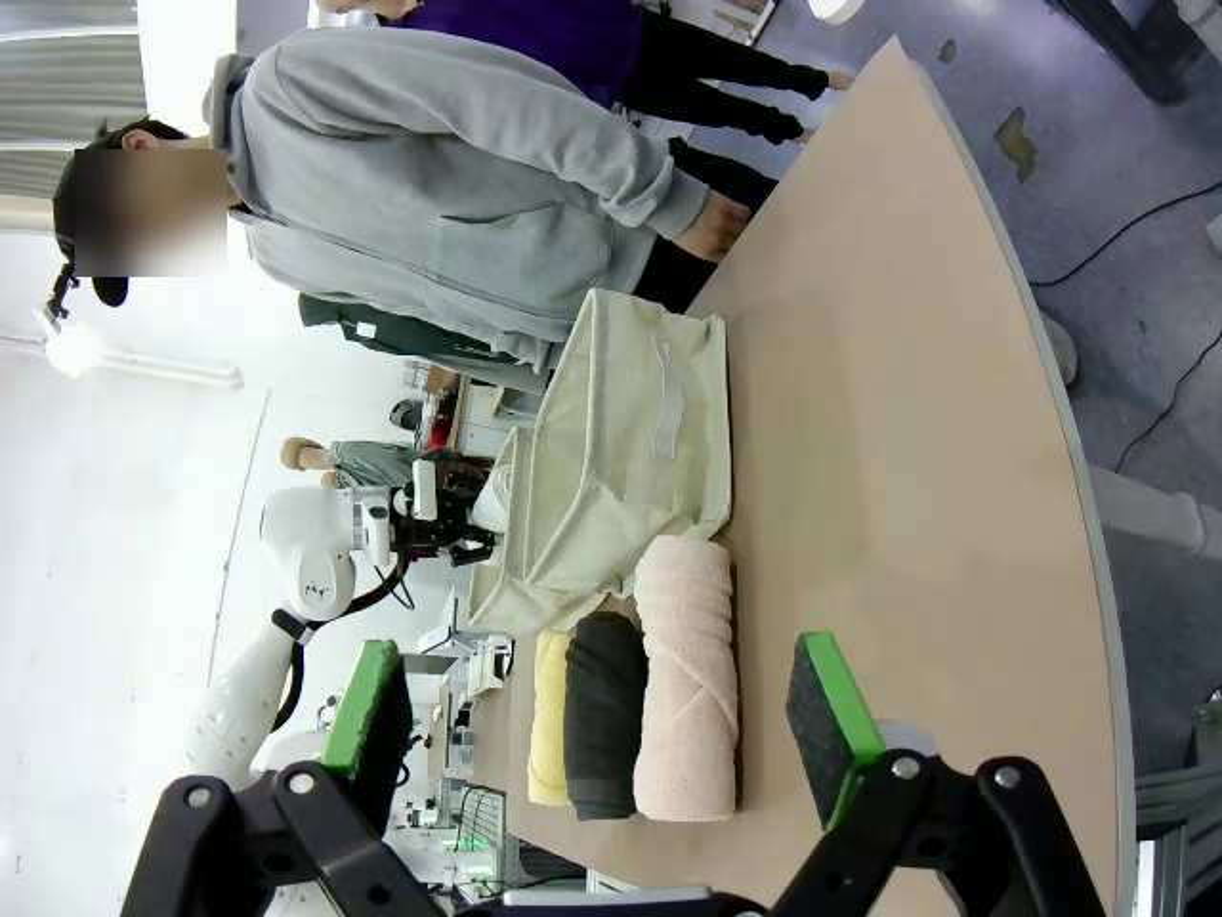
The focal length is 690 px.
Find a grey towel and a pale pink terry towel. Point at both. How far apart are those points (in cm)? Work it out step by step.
Grey towel: pixel (608, 667), depth ≈ 66.0 cm
Pale pink terry towel: pixel (684, 782), depth ≈ 45.5 cm
Offset in the image plane ≈ 6.2 cm
Depth offset = 66.0 - 45.5 = 20.5 cm
Distance = √(offset in the image plane² + depth offset²) = √(6.2² + 20.5²) = 21.4 cm
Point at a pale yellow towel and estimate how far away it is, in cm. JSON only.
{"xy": [545, 768], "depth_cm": 78.1}
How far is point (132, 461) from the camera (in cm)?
413.6
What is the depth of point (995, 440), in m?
0.32
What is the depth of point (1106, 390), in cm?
100.0
